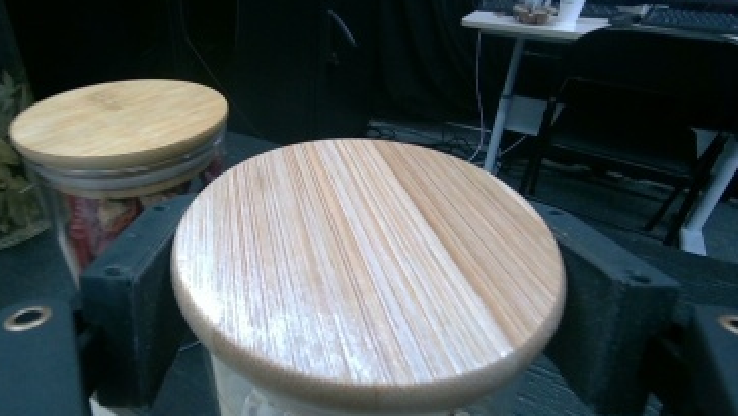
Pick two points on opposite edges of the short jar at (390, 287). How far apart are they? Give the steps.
True size ≈ 5.3 cm
Endpoints: (173, 287), (564, 287)
Apparent size = 564 - 173 = 391 px
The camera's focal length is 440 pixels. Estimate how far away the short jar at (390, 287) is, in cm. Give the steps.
Distance from the camera = focal length · true size / apparent size = 440 · 5.3 / 391 = 6.0 cm
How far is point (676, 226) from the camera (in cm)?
129.9
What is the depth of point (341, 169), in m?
0.08
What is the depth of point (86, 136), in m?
0.13
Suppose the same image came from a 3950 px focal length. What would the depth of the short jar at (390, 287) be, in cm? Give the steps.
Distance from the camera = focal length · true size / apparent size = 3950 · 5.3 / 391 = 53.5 cm
